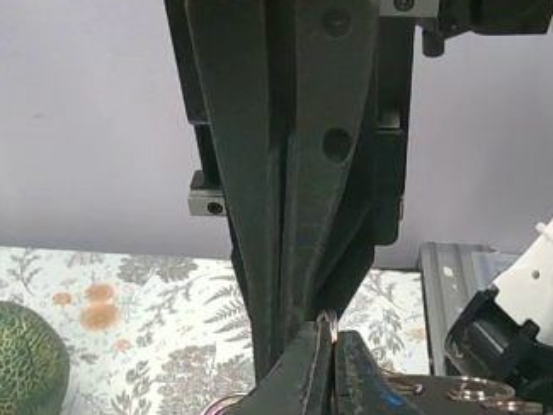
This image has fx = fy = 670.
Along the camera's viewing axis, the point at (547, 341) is 47.2 cm out.
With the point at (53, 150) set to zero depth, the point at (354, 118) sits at -60.6 cm.
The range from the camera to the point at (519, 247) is 81.2 cm.
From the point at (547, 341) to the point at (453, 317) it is 24.2 cm.
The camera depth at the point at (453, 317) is 71.3 cm.
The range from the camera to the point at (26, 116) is 77.5 cm.
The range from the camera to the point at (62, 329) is 70.0 cm.
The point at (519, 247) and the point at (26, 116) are 60.0 cm apart.
